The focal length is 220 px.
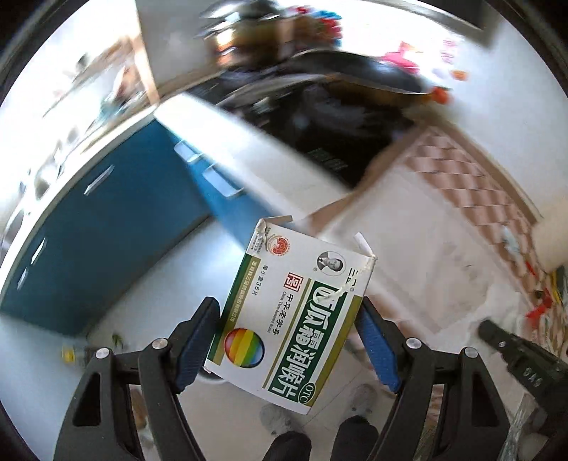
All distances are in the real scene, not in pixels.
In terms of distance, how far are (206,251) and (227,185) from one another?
28.85 inches

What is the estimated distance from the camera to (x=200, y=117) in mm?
467

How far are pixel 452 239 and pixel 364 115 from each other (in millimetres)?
298

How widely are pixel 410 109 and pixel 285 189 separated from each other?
502mm

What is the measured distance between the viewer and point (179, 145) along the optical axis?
55.0cm

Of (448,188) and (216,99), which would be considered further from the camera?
(216,99)

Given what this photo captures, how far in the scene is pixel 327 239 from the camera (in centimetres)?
29.8

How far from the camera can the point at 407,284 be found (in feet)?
0.866

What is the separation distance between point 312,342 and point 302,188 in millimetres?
282

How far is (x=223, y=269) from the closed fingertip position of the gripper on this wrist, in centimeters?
98.6

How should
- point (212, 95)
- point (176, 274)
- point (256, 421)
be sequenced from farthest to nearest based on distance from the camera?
point (176, 274) → point (256, 421) → point (212, 95)

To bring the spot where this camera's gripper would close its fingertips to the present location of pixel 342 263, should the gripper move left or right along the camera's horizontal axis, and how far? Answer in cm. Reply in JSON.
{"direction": "right", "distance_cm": 2.8}

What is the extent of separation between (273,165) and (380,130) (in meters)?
0.264

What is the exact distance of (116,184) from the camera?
60.3 cm

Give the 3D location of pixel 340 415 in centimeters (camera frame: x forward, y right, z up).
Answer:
(70.6, 25.7, -81.4)

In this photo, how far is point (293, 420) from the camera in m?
0.708

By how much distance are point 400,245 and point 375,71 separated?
453 mm

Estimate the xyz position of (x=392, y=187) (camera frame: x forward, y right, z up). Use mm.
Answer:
(345, 196, 92)

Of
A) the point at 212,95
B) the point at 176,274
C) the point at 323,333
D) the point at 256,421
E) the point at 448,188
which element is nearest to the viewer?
the point at 323,333

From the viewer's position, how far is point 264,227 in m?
0.111

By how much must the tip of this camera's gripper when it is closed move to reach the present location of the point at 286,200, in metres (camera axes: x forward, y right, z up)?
(0.201, 0.004, 0.092)

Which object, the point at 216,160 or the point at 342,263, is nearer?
the point at 342,263

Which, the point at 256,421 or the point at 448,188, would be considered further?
the point at 256,421

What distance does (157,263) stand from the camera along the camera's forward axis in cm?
107.6

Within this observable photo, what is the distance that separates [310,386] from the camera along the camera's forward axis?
3.29 inches

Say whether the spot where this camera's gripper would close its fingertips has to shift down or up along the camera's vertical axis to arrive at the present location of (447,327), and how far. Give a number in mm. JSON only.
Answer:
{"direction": "down", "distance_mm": 98}

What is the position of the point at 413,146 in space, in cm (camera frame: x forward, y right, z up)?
(41.0, 30.5, 21.6)
